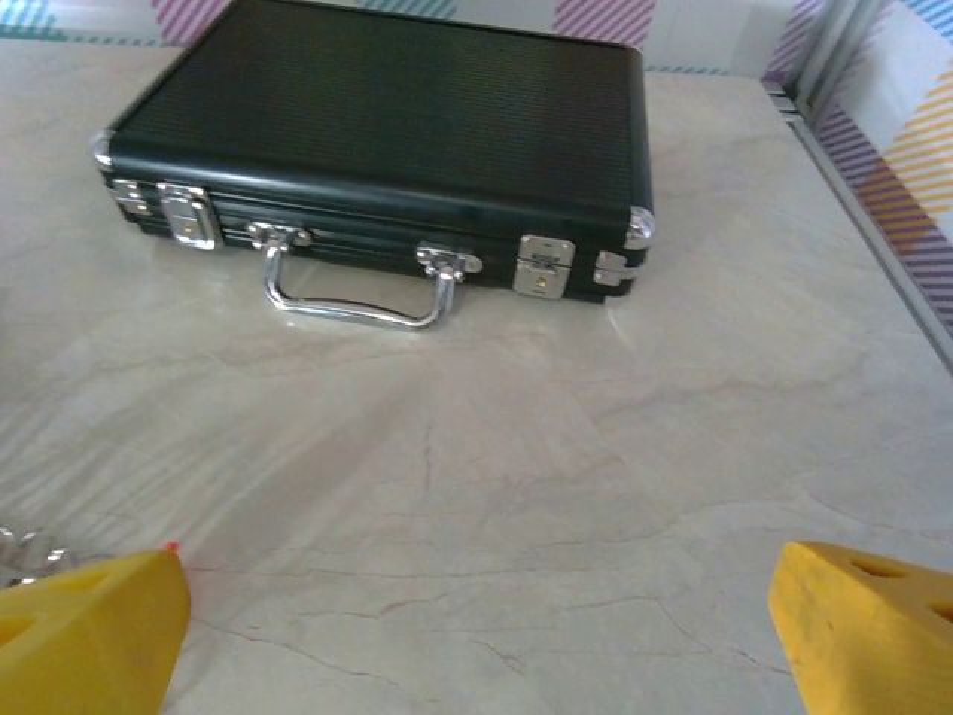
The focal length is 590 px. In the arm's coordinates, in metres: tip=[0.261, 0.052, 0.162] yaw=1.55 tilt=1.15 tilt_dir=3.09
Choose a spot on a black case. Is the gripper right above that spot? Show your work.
Black case: at (378, 133)
Spot straight below the gripper: below the picture
Error right in the picture ≈ -0.047 m
Error up in the picture ≈ 0.267 m
Picture right, in the arm's axes = (cos(yaw), sin(yaw)) = (cos(1.55), sin(1.55)) = (0.021, 1.000)
Picture up, in the arm's axes = (-sin(yaw), cos(yaw)) = (-1.000, 0.021)
Move = error right × picture right + error up × picture up = -0.047 × (0.021, 1.000) + 0.267 × (-1.000, 0.021) = (-0.268, -0.041) m
New position = tip + move = (0.261, 0.052) + (-0.268, -0.041) = (-0.007, 0.011) m
Length of the move = √((-0.268)² + (-0.041)²) = 0.271 m
Lined up (within 0.02 m)? 0.271 ≥ 0.02, so no
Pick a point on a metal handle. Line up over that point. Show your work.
Metal handle: at (448, 267)
Spot straight below the gripper: below the picture
Error right in the picture ≈ -0.005 m
Error up in the picture ≈ 0.204 m
Picture right, in the arm's axes = (cos(yaw), sin(yaw)) = (cos(1.55), sin(1.55)) = (0.021, 1.000)
Picture up, in the arm's axes = (-sin(yaw), cos(yaw)) = (-1.000, 0.021)
Move = error right × picture right + error up × picture up = -0.005 × (0.021, 1.000) + 0.204 × (-1.000, 0.021) = (-0.204, -0.001) m
New position = tip + move = (0.261, 0.052) + (-0.204, -0.001) = (0.057, 0.051) m
Length of the move = √((-0.204)² + (-0.001)²) = 0.204 m
Lined up to begin with (within 0.02 m)? 0.204 ≥ 0.02, so no
